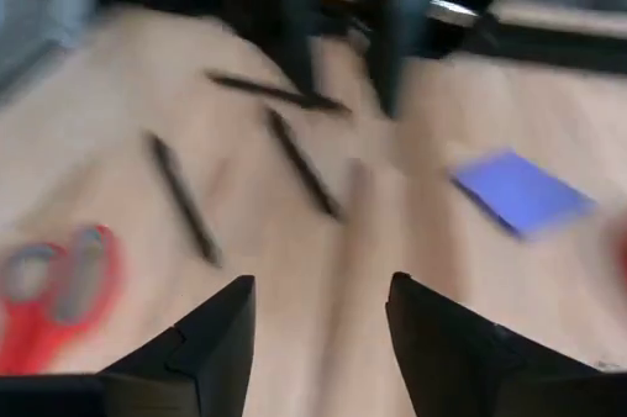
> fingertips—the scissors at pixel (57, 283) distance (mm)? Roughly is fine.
193mm
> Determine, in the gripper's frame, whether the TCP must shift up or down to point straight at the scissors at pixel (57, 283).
down
